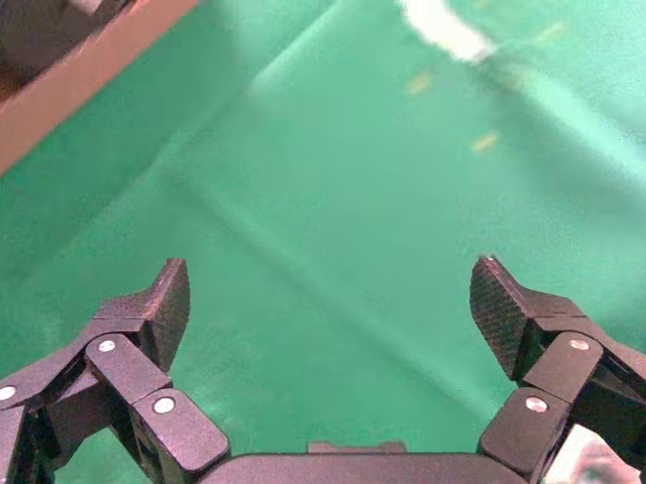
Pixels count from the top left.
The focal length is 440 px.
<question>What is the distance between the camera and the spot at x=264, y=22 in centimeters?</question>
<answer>about 31.2 cm</answer>
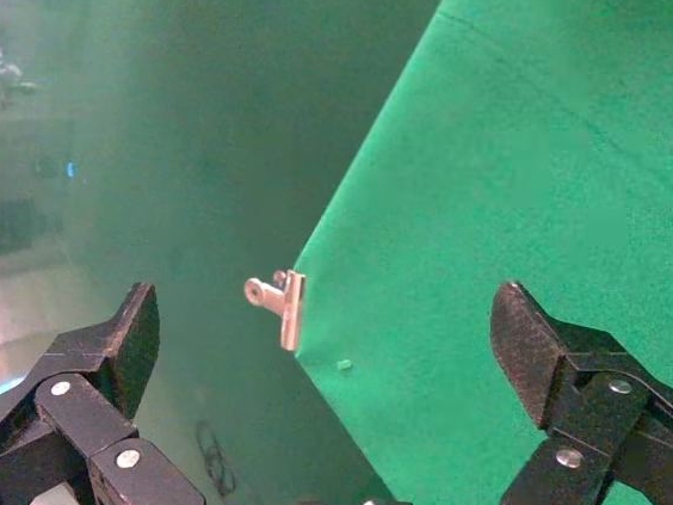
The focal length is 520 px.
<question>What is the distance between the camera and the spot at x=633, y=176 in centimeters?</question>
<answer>about 24.3 cm</answer>
